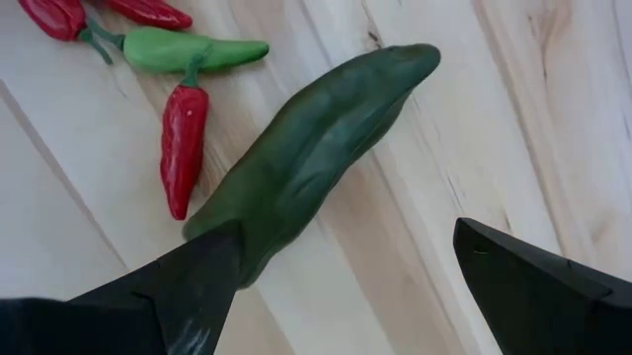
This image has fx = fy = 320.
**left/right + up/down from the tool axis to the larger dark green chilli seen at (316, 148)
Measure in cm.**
1.3 cm to the left / 2.4 cm up.

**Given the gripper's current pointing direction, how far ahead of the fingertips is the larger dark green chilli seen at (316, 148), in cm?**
Approximately 2.1 cm.

